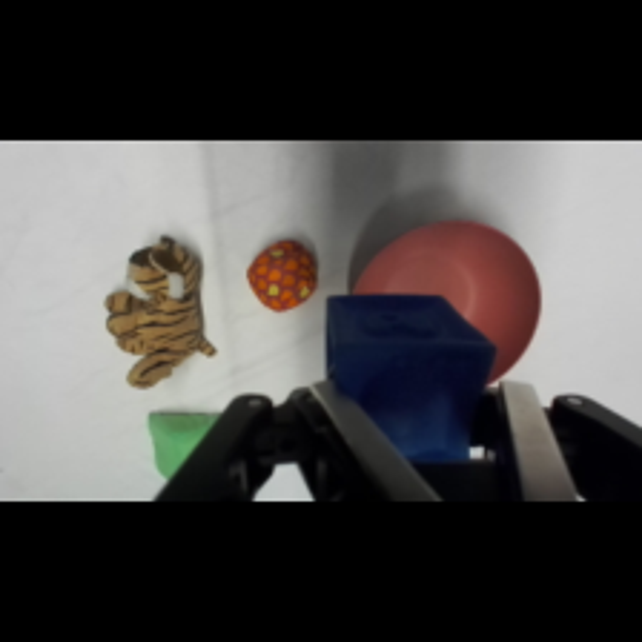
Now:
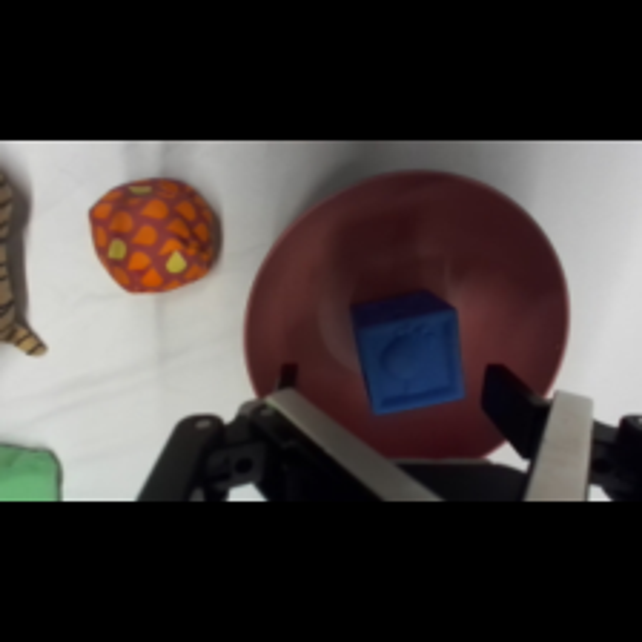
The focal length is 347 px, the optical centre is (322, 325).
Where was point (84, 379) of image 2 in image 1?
[241, 367]
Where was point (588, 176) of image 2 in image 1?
[552, 190]
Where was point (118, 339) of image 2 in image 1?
[259, 339]
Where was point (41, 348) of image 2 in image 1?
[214, 351]
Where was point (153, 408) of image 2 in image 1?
[284, 379]
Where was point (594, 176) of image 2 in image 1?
[556, 189]
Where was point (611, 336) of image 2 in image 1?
[585, 292]
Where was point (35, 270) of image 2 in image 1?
[208, 304]
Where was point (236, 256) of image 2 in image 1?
[327, 277]
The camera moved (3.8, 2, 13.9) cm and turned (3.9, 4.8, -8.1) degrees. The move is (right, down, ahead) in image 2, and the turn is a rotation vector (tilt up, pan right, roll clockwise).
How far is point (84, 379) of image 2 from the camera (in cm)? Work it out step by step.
Match in image 1: (241, 367)
Lens distortion: small
Without the rotation = (241, 367) rotated by (-3.9, -4.8, 8.1) degrees = (202, 378)
Parallax in x = 202 - 84 = 118 px
Pixels from centre = 202 - 322 = -120 px
Depth = (focal length * move right - pixels from centre * move ahead) / parallax = (347 * 3.8 - (-120) * 13.9) / 118 = (1318.6 - (-1668)) / 118 = 2986.6 / 118 = 25.3 cm
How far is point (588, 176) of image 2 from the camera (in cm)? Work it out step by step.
Match in image 1: (552, 190)
Lens distortion: small
Without the rotation = (552, 190) rotated by (-3.9, -4.8, 8.1) degrees = (522, 252)
Parallax in y = 252 - 176 = 76 px
Pixels from centre = 252 - 325 = -73 px
Depth = (focal length * move down - pixels from centre * move ahead) / parallax = (347 * 2 - (-73) * 13.9) / 76 = (694 - (-1014.7)) / 76 = 1708.7 / 76 = 22.5 cm
